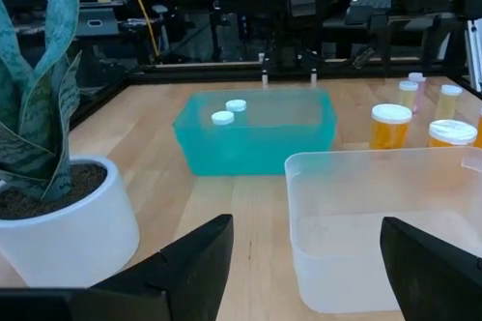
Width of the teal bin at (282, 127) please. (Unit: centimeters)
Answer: 18.2
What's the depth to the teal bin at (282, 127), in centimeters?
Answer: 35.0
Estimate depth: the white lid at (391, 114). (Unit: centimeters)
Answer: 36.8
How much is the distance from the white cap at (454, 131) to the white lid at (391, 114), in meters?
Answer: 0.072
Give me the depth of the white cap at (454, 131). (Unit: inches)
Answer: 12.7
